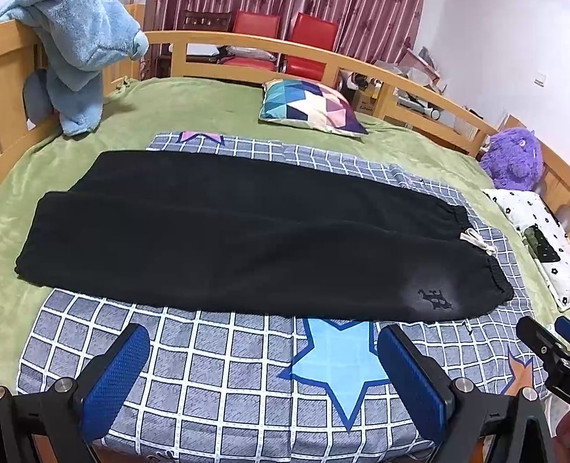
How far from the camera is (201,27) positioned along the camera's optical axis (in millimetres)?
1784

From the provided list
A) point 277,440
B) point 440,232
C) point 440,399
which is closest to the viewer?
point 440,399

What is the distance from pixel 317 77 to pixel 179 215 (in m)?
1.764

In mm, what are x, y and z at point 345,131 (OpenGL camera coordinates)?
(208, 337, -876)

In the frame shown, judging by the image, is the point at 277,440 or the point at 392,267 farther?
the point at 392,267

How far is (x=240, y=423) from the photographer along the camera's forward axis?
0.229 metres

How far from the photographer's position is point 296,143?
2.476 ft

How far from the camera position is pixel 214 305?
323mm

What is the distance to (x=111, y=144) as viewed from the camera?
56.5 cm

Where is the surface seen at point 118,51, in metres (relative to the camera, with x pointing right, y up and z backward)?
(-0.433, 0.501, -0.523)

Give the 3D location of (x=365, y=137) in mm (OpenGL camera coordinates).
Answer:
(299, 349, -947)

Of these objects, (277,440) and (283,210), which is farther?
(283,210)

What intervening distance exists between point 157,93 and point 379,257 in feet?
3.111

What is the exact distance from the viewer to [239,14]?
1.706 metres

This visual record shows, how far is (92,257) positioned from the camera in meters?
0.313

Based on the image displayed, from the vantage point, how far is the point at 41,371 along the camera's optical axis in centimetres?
18.8

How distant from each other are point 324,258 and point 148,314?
259 mm

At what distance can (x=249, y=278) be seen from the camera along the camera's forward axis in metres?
0.361

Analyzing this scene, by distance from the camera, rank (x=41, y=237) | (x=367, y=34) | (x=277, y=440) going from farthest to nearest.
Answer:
(x=367, y=34)
(x=41, y=237)
(x=277, y=440)

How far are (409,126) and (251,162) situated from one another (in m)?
1.002

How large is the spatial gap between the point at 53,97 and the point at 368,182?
89.0 centimetres

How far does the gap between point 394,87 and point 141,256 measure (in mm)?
1216

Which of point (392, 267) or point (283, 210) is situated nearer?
point (392, 267)
